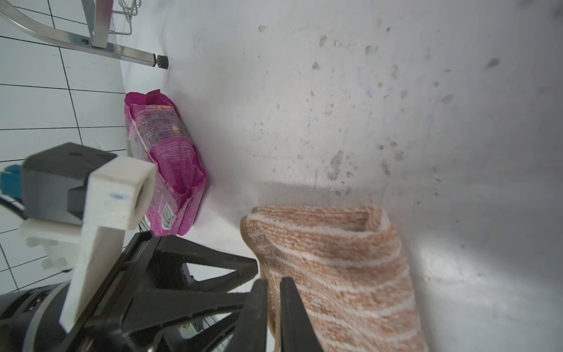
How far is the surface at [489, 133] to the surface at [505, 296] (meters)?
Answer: 0.067
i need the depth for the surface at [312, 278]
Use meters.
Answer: 0.120
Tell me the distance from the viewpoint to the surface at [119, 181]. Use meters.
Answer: 0.099
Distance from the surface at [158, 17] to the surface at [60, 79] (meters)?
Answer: 0.392
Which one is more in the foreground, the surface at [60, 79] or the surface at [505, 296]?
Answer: surface at [505, 296]
